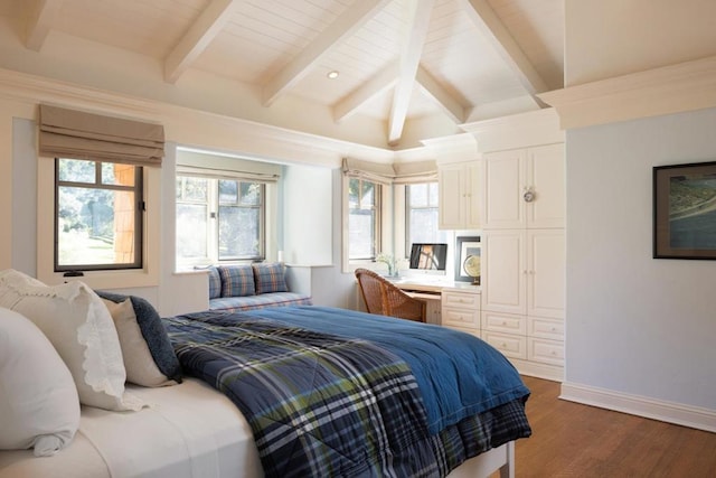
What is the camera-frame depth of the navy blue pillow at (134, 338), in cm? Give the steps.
Edge pixels: (96, 291), (180, 383)
Real size across the view ≈ 41.4 cm
Size in pixels = sqrt((180 - 96)^2 + (383 - 291)^2) = 125 px
Focal length ≈ 460 px
Depth = focal length * real size / size in pixels = 460 * 41.4 / 125 = 152.4 cm
